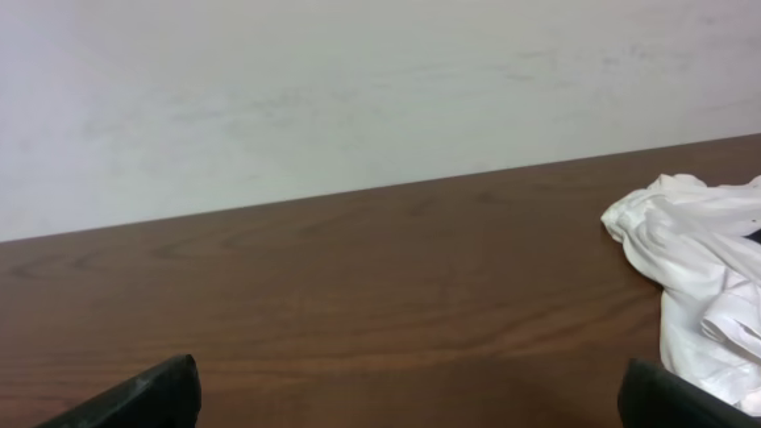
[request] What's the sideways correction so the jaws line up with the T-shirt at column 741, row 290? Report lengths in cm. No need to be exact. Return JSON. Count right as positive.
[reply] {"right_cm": 22}
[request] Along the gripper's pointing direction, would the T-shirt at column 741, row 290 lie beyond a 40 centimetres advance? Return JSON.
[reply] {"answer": false}
